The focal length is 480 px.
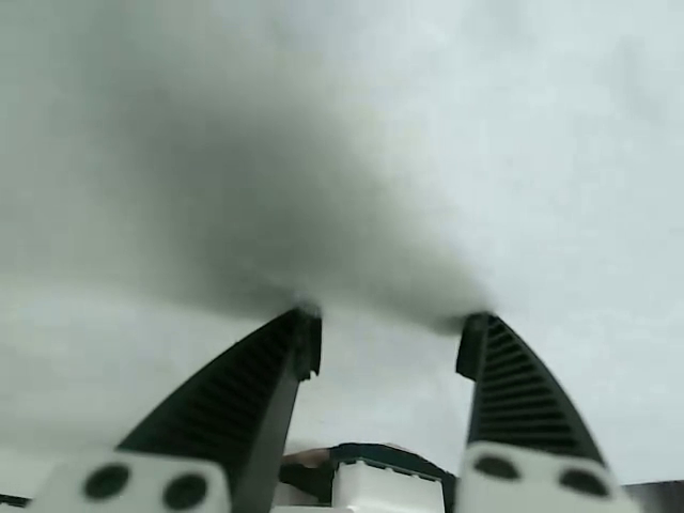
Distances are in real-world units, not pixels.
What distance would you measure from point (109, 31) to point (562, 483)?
99mm

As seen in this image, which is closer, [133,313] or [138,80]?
[138,80]

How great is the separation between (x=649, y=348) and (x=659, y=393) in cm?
3.8

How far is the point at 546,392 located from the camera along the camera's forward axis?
9.5 centimetres

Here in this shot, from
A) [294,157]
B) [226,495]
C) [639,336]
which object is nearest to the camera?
[226,495]

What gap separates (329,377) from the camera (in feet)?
0.582

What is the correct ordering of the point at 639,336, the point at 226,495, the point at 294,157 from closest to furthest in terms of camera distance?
the point at 226,495 < the point at 294,157 < the point at 639,336

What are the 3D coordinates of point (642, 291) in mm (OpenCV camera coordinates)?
(80, 11, 128)

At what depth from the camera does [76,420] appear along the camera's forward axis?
0.715 feet

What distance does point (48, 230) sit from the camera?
117 millimetres

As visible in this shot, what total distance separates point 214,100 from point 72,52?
2.4cm

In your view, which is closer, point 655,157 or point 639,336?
point 655,157

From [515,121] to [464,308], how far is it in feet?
0.203

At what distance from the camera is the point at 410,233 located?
11.4 centimetres

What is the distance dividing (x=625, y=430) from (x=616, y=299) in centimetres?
10.7

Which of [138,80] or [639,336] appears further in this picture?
[639,336]

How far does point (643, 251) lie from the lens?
0.381 ft

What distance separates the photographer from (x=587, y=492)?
2.77 inches

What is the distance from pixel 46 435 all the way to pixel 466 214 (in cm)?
23.4

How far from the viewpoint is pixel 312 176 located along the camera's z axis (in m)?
0.101

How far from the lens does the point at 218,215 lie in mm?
111

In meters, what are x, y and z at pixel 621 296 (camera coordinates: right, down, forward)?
(0.076, 0.012, 0.130)

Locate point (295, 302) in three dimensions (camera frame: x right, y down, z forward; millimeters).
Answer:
(-12, 15, 138)
